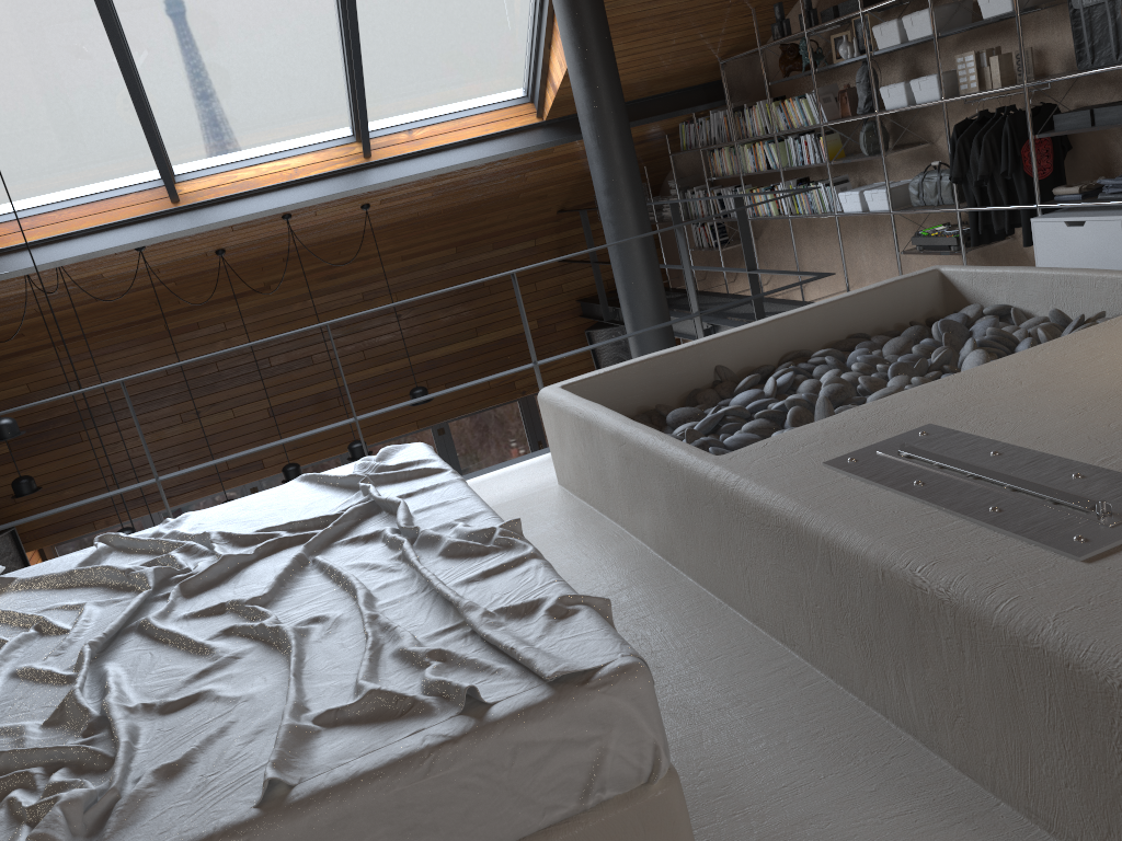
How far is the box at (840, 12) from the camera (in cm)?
593.0
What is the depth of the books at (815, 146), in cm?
654.3
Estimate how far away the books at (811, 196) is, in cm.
671.4
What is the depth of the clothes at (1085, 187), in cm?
466.1
